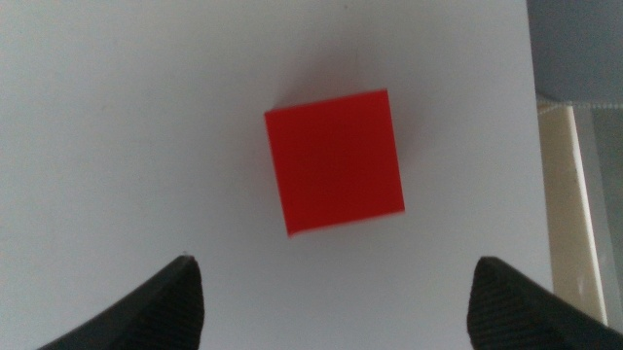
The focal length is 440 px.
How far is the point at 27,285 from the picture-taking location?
223 millimetres

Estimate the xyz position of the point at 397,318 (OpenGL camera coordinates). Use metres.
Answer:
(0.047, -0.079, -0.241)

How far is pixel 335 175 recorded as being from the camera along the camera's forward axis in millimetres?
169

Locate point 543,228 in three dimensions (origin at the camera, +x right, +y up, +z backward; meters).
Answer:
(0.125, -0.030, -0.239)

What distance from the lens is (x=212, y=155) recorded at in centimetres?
21.9

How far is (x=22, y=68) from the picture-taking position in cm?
20.6

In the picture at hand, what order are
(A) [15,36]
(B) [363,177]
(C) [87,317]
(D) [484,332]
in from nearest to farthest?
(D) [484,332] < (B) [363,177] < (A) [15,36] < (C) [87,317]

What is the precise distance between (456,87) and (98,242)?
0.20 m

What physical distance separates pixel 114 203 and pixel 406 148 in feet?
0.49

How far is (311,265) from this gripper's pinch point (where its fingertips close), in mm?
115

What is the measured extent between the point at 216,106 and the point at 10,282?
138 millimetres

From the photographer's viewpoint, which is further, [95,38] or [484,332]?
[95,38]

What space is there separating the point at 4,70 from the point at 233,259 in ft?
0.46

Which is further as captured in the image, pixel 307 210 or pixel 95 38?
pixel 95 38

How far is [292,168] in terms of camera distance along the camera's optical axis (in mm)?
168

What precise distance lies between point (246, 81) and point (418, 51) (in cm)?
8.6

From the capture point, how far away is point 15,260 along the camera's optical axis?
221mm

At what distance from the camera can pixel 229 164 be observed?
8.69 inches

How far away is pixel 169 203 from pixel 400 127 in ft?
0.40

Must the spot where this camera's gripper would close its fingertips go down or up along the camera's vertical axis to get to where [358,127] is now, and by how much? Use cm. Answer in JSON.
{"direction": "up", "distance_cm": 4.9}

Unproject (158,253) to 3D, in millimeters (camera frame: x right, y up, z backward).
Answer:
(-78, -40, -225)

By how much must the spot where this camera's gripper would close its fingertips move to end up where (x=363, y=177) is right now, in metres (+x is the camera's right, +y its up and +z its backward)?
(0.013, 0.030, -0.051)

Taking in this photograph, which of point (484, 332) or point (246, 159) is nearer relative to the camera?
point (484, 332)

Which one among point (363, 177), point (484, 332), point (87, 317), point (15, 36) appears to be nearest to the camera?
point (484, 332)

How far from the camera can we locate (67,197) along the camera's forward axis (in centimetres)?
21.8

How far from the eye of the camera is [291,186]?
16.9 centimetres

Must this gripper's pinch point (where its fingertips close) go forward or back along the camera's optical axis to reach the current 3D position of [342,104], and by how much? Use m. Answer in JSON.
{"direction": "forward", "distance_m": 0.047}
